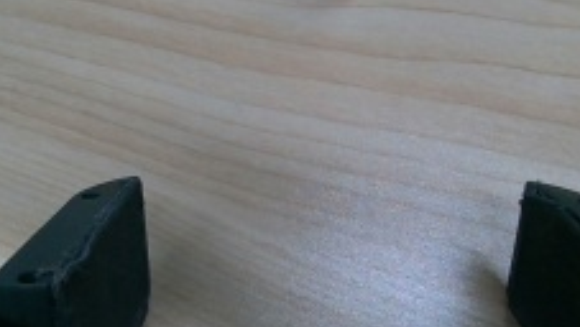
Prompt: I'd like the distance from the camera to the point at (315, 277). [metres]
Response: 0.106 meters.

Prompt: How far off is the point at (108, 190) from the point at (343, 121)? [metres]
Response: 0.058 meters.

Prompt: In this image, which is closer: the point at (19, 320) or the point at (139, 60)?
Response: The point at (19, 320).

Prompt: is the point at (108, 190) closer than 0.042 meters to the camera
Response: No.

